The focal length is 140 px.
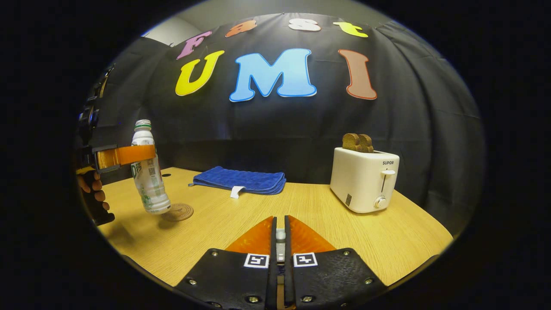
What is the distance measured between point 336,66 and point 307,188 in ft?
1.934

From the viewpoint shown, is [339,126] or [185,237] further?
[339,126]

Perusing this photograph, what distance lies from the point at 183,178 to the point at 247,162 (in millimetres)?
326

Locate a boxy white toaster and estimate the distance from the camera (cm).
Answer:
[364,178], 25.6 cm

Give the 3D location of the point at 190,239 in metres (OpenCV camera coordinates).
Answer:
(-0.163, 0.174, 0.176)

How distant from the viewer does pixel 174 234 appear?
17.5 cm

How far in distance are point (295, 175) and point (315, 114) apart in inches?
11.13

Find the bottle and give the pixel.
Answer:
[148, 181]

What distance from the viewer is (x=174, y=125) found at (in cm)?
57.3

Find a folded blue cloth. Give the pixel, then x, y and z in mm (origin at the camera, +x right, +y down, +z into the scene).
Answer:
[241, 180], at (-130, 91, 488)

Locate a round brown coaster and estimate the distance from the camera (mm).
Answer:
(178, 212), 263 mm

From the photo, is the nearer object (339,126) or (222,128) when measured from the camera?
(339,126)

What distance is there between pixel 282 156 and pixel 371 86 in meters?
0.539

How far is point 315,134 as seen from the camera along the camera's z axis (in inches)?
19.63

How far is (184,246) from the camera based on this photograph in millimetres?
151

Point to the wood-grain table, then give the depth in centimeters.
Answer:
(310,215), 29.7 centimeters

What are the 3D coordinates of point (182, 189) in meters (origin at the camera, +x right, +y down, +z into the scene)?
(-0.348, 0.129, 0.410)

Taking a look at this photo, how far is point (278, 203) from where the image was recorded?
36.5cm

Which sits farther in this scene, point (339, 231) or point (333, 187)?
point (333, 187)

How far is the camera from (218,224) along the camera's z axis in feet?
0.800

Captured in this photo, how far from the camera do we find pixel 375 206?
0.247 m

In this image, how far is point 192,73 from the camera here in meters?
0.503
